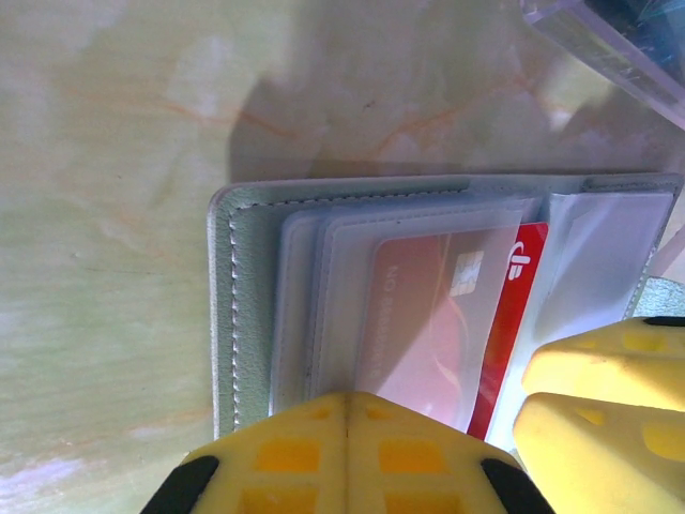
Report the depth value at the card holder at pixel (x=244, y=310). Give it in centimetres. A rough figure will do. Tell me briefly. Close to 8 cm.
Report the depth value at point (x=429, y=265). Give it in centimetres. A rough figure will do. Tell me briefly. Close to 9 cm.
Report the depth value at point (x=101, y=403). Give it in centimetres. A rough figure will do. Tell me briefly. Close to 8 cm.
